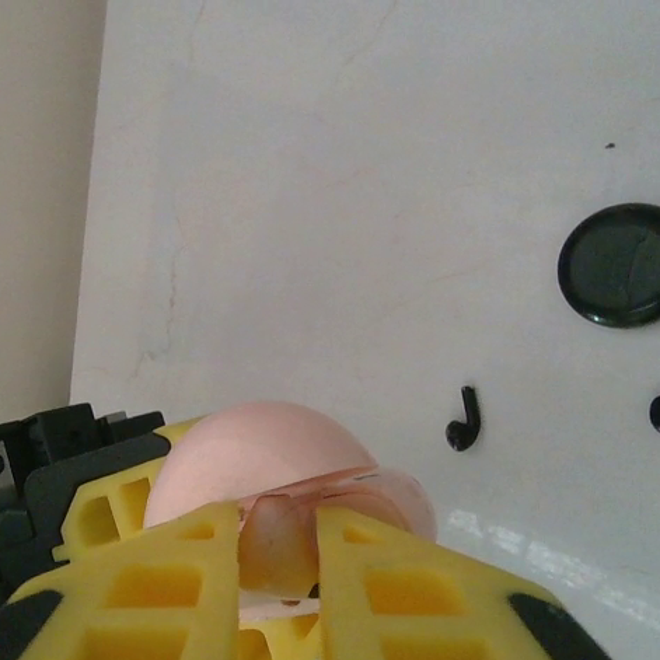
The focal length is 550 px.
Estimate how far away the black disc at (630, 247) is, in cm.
21.3
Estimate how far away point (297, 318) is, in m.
0.368
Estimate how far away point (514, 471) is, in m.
0.260
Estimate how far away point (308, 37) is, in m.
0.362
